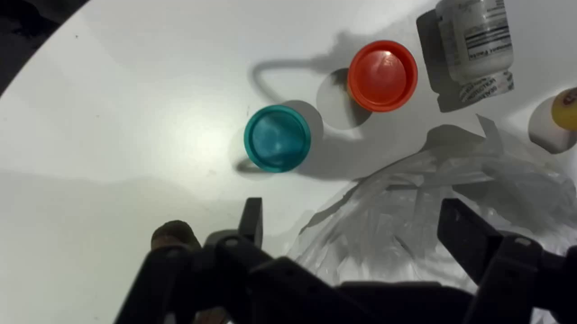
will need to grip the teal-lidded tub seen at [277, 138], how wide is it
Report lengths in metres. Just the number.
0.051
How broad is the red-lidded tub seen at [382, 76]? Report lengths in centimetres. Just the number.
5.1
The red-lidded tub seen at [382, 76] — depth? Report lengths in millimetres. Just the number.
248
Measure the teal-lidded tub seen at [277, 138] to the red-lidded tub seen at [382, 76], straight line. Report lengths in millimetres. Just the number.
92
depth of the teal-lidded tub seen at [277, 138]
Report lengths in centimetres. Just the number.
25.2
